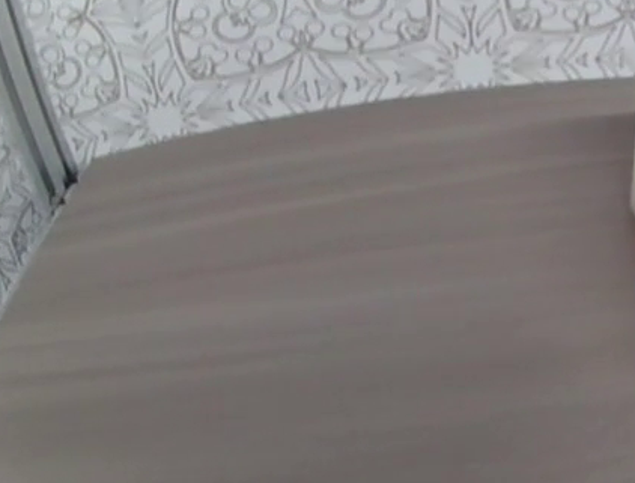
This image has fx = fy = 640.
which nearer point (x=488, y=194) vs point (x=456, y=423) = point (x=456, y=423)
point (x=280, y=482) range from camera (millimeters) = 211
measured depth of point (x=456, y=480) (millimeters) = 195
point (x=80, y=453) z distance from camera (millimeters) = 242
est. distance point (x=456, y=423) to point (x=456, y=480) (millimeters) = 24
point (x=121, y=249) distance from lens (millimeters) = 362
